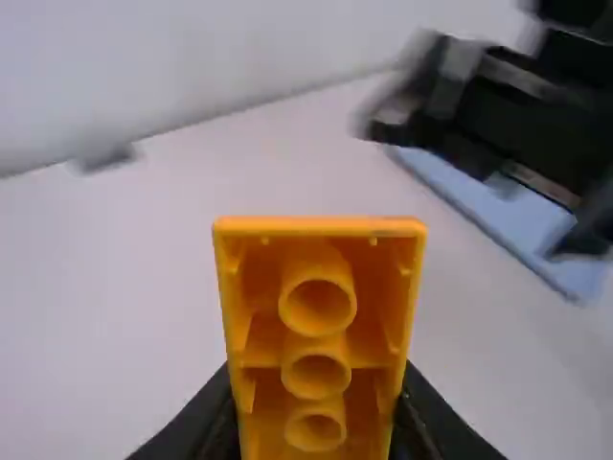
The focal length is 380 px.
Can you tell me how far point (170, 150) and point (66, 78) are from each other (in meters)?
0.125

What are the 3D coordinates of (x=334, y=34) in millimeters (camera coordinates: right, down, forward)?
(31, -310, 577)

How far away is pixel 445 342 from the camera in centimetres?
40.2

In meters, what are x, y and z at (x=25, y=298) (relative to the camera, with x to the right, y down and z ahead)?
(-0.233, 0.052, 0.298)

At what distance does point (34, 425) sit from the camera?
0.251m

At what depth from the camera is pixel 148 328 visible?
0.314 meters

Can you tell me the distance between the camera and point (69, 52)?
0.345 metres

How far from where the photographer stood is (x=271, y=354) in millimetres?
72

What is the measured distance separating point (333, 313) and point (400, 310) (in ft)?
0.040

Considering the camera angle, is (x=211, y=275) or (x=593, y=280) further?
(x=593, y=280)

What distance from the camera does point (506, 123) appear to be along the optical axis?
0.718 ft

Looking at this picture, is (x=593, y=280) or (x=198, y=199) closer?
(x=198, y=199)

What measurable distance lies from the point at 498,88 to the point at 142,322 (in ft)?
1.034

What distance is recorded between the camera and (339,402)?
7.7 centimetres

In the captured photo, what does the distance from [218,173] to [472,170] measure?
1.010 ft

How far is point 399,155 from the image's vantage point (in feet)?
1.988

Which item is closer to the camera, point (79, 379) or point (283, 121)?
point (79, 379)
